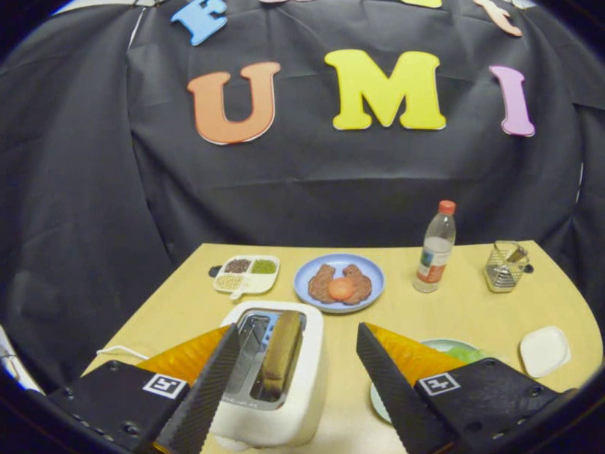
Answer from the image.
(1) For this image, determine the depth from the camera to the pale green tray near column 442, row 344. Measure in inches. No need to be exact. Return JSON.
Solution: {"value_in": 13}
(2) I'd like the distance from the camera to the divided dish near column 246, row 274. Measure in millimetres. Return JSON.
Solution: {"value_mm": 588}
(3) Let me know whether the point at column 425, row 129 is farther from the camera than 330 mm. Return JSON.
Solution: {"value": true}
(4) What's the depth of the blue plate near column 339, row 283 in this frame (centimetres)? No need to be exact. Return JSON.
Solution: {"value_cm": 52}
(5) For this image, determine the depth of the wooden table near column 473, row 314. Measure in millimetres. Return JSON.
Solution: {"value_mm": 384}
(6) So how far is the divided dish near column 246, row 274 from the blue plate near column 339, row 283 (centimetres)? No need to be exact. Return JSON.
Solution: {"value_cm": 23}
